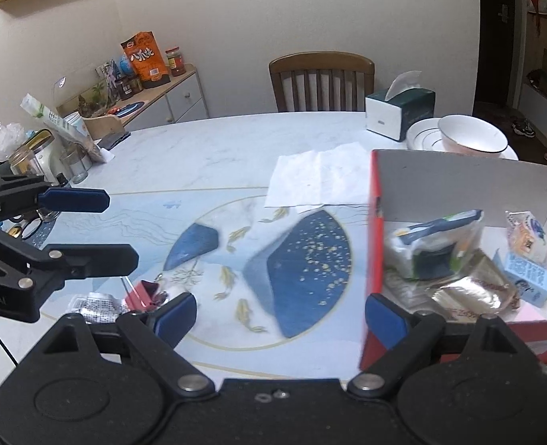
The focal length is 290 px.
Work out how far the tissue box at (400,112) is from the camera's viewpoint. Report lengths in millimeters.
About 482 millimeters.
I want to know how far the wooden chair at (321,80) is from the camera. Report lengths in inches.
It's roughly 46.7 inches from the lens.
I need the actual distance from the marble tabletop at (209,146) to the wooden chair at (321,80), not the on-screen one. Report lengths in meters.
Roughly 0.801 meters in a straight line.
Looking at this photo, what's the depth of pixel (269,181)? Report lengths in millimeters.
It's about 488 millimeters away.
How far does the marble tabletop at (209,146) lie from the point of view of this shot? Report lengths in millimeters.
The camera is 626 millimeters from the marble tabletop at (209,146).
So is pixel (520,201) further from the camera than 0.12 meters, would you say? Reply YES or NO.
YES
